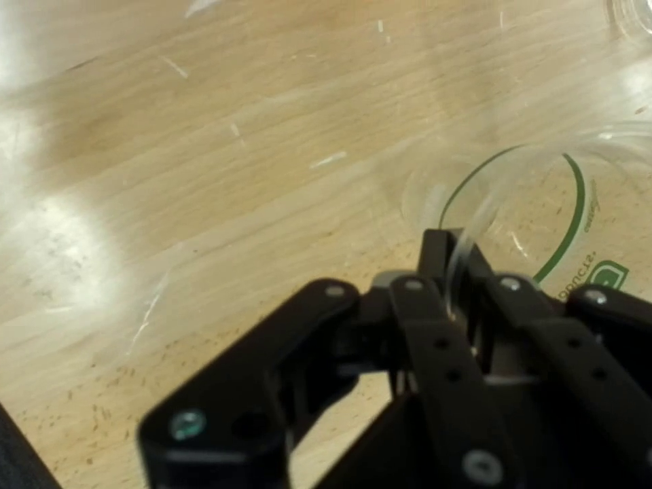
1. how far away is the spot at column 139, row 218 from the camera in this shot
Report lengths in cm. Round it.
23 cm.
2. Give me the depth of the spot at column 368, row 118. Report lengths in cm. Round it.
23 cm.
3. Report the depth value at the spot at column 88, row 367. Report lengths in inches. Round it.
10 in.
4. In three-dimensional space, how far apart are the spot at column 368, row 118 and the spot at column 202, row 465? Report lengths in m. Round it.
0.18 m.
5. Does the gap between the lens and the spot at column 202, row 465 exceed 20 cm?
Nope.
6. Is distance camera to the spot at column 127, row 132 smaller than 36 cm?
Yep.
